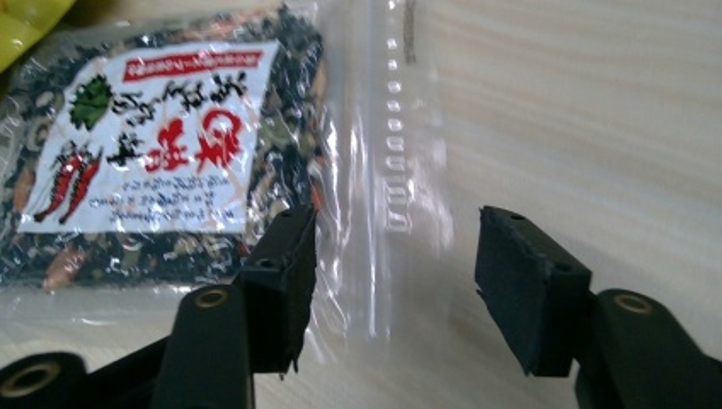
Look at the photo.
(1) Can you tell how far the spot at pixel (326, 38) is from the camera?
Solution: It's 0.192 m away.
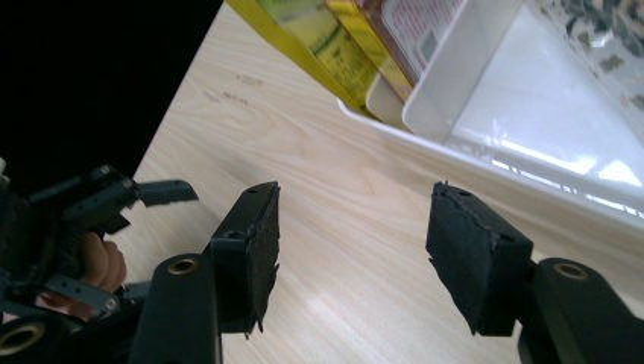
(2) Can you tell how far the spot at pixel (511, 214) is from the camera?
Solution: It's 0.188 m away.
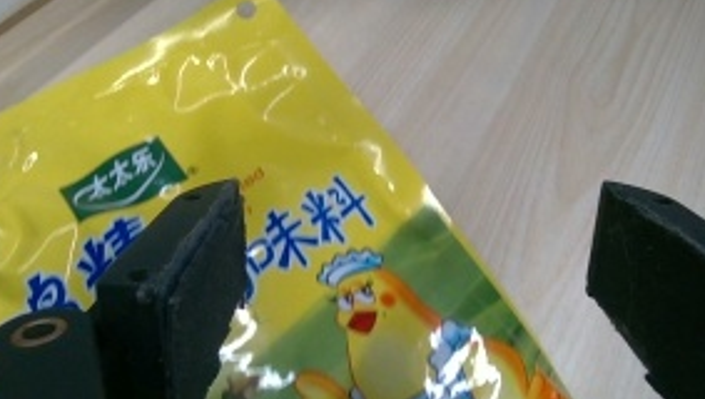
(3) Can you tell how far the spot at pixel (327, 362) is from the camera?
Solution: It's 0.135 m away.
